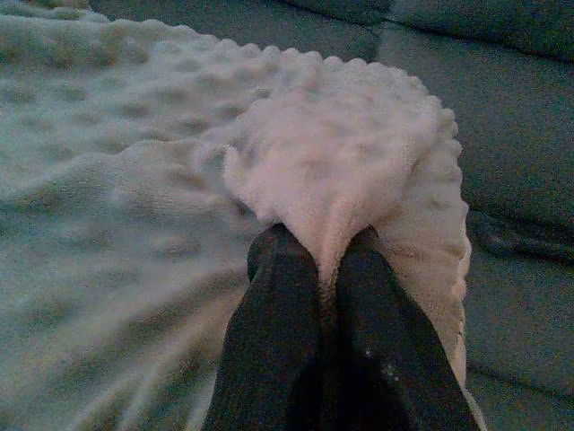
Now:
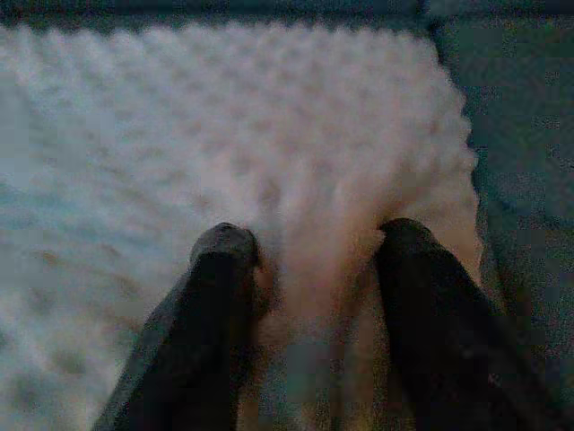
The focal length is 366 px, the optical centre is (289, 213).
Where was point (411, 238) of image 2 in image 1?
on the gripper
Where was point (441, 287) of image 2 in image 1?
on the gripper
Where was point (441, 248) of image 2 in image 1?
on the gripper
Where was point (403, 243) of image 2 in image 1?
on the gripper
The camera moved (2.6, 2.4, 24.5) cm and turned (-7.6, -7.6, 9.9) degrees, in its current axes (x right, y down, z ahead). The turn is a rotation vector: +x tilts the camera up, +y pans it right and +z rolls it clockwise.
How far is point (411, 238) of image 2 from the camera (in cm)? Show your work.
Match in image 1: it moves with the camera, so can't triangulate
Depth by eye ≈ 7.9 cm
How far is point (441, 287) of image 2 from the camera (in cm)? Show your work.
Match in image 1: it moves with the camera, so can't triangulate
Depth by eye ≈ 6.5 cm
